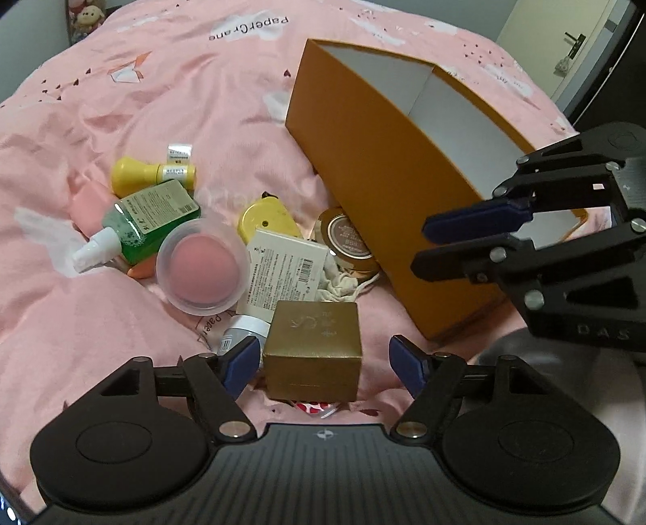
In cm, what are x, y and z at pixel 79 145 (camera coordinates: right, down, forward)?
(-25.9, -13.3, 22.1)

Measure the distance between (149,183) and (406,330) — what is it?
0.25m

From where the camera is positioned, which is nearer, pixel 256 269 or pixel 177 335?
pixel 177 335

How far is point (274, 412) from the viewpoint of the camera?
0.17 m

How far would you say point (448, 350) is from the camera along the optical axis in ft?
0.72

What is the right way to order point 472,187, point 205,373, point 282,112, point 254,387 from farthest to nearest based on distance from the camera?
point 282,112
point 254,387
point 472,187
point 205,373

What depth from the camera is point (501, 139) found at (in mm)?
296

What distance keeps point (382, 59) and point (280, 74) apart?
0.438 ft

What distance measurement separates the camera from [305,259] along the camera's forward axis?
0.732 feet

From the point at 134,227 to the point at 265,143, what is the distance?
15.9 centimetres

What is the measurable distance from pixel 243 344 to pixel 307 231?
0.529 feet

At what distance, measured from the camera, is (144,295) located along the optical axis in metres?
0.17

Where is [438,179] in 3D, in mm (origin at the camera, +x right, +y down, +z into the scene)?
(73, -58, 176)

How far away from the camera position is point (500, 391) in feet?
0.23

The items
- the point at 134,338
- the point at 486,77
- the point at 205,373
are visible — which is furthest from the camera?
the point at 486,77

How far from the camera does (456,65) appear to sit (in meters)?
0.66

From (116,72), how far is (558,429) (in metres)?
0.59

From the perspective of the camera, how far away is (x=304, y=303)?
7.85 inches

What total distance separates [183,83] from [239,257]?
0.28m

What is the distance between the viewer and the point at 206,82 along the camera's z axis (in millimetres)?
301

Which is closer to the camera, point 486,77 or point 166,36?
point 166,36

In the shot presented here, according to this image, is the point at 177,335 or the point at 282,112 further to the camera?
the point at 282,112

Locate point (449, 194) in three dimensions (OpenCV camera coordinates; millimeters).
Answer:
(79, -48, 172)
